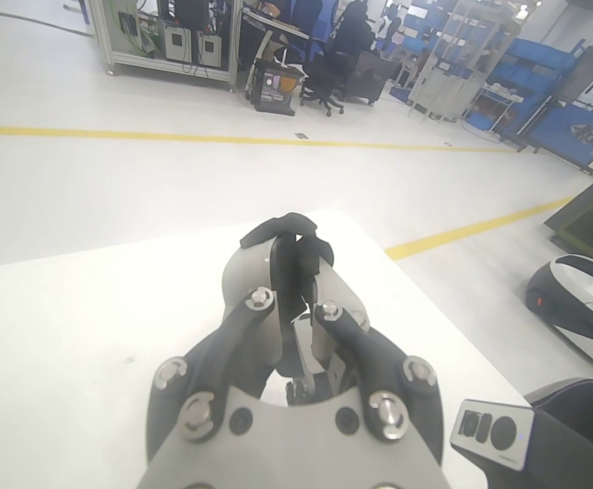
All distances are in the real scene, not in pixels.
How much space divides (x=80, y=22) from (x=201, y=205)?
371.6 centimetres

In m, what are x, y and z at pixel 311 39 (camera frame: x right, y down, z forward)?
(0.186, -2.539, 3.067)

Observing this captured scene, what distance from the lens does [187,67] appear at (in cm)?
253.3

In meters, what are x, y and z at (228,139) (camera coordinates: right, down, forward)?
(-0.582, -0.897, 2.126)

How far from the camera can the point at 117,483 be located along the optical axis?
0.218 meters

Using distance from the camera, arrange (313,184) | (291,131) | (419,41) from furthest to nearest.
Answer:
(419,41) > (291,131) > (313,184)

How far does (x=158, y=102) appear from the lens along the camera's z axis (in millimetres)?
2235

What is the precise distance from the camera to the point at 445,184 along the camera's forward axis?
9.084ft

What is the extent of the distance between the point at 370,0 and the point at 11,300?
4.887 meters

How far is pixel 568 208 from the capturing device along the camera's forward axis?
93.90 inches

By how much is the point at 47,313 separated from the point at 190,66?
3.058 meters

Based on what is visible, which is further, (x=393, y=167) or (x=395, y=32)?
(x=395, y=32)

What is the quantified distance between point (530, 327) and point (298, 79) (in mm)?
3070

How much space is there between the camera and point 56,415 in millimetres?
238

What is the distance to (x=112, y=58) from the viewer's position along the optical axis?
89.37 inches

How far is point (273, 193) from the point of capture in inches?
69.84

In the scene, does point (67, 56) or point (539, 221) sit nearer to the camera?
point (67, 56)

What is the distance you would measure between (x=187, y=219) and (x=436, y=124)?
520.8cm

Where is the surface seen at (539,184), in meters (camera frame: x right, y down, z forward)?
(3.830, -0.944, 3.825)

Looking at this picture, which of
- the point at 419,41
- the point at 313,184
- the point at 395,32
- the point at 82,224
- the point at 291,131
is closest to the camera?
the point at 82,224

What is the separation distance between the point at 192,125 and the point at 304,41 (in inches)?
94.28

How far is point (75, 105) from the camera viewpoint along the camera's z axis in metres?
1.863

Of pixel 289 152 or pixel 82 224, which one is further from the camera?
pixel 289 152
